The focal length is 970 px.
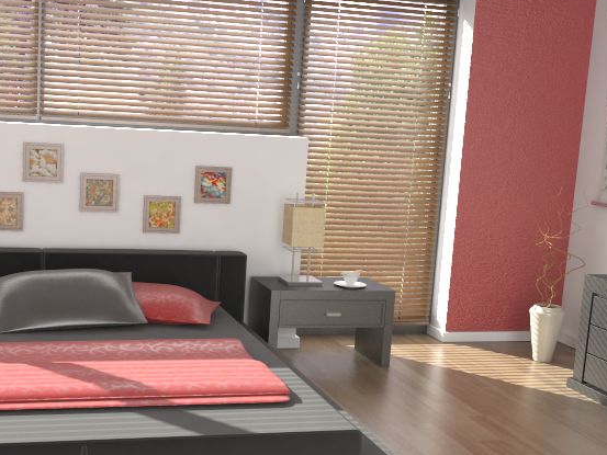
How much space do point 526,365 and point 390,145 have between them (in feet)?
5.07

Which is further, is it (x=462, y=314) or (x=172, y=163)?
(x=462, y=314)

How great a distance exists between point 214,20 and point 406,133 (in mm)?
1339

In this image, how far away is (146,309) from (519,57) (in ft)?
9.21

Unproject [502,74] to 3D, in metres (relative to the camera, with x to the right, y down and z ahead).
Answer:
(1.18, -0.91, 5.89)

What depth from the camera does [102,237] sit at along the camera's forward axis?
16.9 feet

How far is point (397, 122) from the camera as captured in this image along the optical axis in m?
5.98

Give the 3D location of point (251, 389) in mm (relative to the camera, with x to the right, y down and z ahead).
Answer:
(-186, 586, 3481)

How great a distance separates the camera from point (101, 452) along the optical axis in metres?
2.96

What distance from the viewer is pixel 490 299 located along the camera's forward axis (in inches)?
239

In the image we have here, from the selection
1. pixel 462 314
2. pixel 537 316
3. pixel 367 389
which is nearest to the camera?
pixel 367 389

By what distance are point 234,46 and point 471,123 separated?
1.48 metres

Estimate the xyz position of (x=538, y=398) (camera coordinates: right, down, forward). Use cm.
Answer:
(117, 86, 489)

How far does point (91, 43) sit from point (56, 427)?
2.79 m

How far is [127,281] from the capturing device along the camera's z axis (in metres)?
4.69

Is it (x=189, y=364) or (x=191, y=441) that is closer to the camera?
(x=191, y=441)

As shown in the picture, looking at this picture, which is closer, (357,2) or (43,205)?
(43,205)

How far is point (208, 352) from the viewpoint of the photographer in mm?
4009

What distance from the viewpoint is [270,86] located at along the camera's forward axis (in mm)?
5642

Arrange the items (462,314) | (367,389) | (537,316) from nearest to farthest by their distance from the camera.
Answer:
(367,389)
(537,316)
(462,314)

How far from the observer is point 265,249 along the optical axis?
5.46 m

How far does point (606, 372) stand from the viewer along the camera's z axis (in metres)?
4.87

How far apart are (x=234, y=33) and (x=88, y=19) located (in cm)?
81
